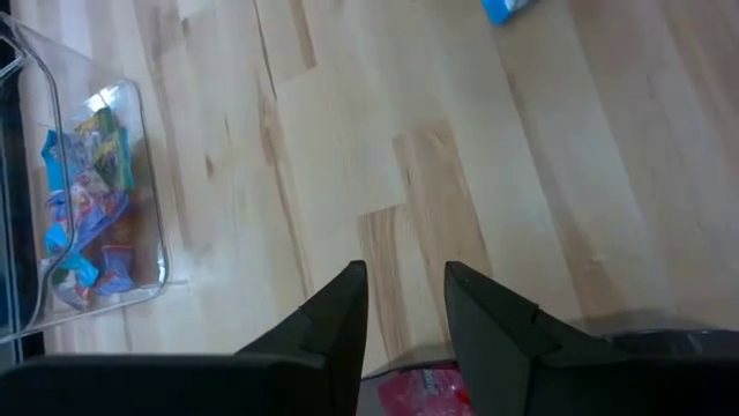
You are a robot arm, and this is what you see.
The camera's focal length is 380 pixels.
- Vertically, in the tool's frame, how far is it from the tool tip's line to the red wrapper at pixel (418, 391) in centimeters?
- 11.2 centimetres down
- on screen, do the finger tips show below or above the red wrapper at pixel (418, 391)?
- above
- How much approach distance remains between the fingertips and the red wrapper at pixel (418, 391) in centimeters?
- ~6.7 centimetres
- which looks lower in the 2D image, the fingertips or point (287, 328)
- point (287, 328)
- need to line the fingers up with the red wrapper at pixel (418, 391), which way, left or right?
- right
